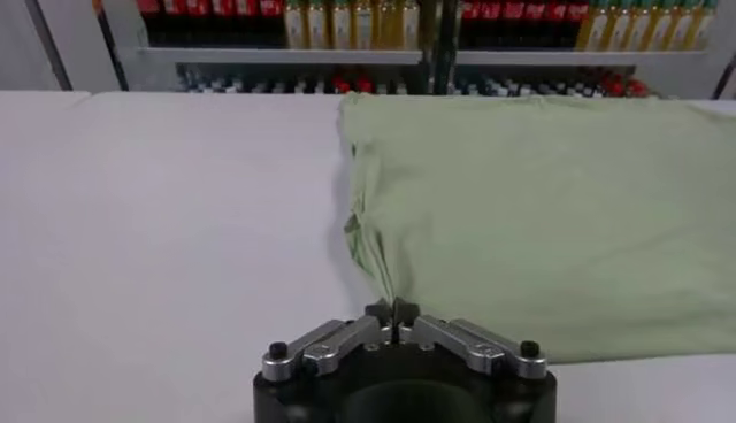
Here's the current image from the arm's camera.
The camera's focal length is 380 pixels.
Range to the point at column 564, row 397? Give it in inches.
8.0 in.
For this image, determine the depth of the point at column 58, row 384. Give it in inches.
7.9 in.
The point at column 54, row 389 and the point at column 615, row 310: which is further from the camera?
The point at column 615, row 310.
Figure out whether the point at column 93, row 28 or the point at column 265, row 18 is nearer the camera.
The point at column 265, row 18.
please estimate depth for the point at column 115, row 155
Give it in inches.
16.1 in.
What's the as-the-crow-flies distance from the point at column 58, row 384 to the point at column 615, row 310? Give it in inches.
13.2 in.
